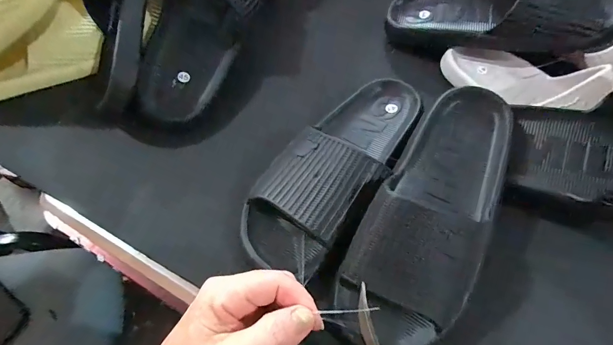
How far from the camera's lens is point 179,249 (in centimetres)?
39.2

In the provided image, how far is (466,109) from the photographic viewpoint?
32.8cm

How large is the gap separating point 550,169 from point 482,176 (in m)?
0.069

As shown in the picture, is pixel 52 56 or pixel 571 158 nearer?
pixel 571 158

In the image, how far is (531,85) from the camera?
0.408 metres

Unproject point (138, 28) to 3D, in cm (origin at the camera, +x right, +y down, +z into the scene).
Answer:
(-18.4, -15.7, 36.4)

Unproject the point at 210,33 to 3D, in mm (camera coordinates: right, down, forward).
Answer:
(-112, -163, 390)

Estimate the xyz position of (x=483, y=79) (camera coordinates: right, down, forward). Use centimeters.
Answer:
(22.0, -11.6, 41.5)

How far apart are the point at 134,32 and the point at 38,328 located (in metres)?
0.561

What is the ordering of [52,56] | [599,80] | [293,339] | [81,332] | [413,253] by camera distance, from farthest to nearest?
1. [81,332]
2. [52,56]
3. [599,80]
4. [413,253]
5. [293,339]

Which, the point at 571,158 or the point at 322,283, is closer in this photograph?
the point at 322,283

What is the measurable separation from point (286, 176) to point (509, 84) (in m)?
0.312

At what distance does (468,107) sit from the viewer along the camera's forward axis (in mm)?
328

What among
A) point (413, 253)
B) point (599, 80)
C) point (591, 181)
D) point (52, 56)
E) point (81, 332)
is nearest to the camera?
point (413, 253)

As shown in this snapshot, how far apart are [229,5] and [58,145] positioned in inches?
10.84

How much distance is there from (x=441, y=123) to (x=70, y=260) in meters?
0.668

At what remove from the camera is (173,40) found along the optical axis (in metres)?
0.382

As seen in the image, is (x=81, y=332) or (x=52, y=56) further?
(x=81, y=332)

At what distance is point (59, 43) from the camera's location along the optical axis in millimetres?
419

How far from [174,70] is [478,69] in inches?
14.52

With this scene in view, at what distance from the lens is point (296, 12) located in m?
0.582

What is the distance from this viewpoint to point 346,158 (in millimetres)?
286

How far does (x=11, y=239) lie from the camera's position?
0.648 meters
